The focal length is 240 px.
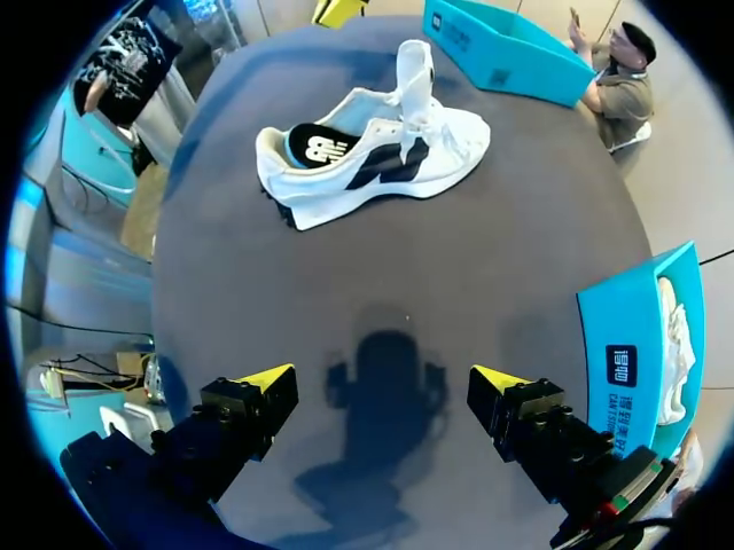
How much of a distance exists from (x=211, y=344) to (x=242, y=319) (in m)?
0.07

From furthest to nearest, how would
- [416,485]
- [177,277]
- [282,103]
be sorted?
[282,103] > [177,277] > [416,485]

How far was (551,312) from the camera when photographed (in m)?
0.26

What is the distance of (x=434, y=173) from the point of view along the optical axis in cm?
25.3

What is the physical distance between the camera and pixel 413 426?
0.773 ft

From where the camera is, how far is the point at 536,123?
31.8 cm

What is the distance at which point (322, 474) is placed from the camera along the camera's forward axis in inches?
8.74

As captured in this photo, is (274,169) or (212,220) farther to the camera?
(212,220)

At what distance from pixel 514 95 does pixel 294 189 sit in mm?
483

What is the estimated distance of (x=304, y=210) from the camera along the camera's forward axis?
246 mm

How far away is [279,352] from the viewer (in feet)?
0.83

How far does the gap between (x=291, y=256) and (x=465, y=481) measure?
36.3 centimetres

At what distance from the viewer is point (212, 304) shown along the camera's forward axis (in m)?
0.26

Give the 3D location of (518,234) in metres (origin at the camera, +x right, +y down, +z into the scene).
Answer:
(0.177, -0.062, 0.276)

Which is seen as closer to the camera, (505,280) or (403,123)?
(403,123)

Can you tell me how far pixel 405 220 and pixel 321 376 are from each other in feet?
0.67

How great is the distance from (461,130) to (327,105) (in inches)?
9.21

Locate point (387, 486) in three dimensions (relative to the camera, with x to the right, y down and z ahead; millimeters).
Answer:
(5, 253, 219)

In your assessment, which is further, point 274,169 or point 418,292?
point 418,292

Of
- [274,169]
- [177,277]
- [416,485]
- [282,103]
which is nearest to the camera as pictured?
[274,169]

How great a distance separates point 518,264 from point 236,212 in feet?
1.26

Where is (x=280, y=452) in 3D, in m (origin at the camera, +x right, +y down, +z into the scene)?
(-0.129, 0.214, 0.227)

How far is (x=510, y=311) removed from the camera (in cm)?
25.8
